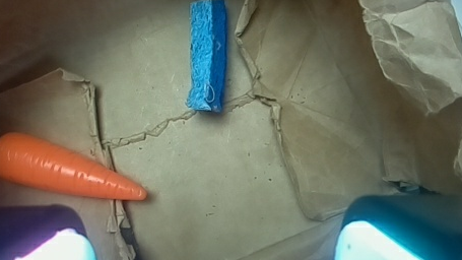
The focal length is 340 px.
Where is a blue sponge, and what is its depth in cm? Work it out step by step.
Pixel: (207, 13)
Edge pixels: (190, 53), (225, 55)
Size in the image = √((225 − 190)² + (55 − 53)²) = 35 px
True size ≈ 2.0 cm
Distance = focal length × true size ÷ size in the image = 340 × 2.0 ÷ 35 = 19.4 cm
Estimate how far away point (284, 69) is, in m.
0.21
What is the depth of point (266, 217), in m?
0.20
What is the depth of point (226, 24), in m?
0.21
